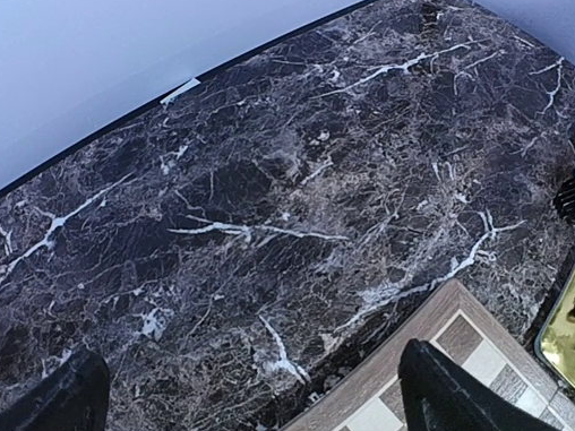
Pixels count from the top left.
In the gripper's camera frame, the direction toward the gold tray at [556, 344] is down.
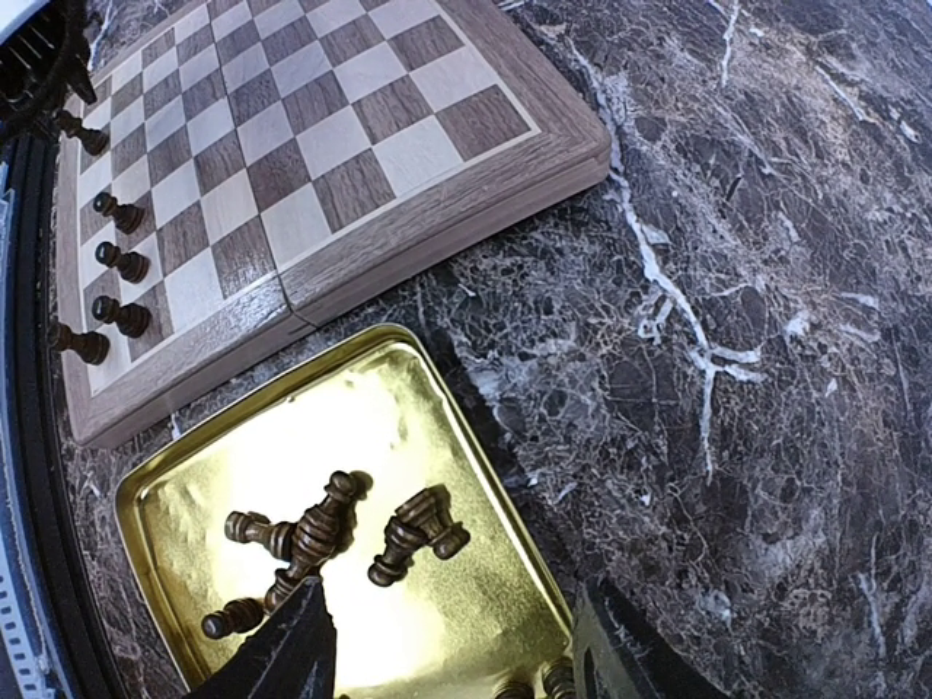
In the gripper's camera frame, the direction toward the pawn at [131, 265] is up.
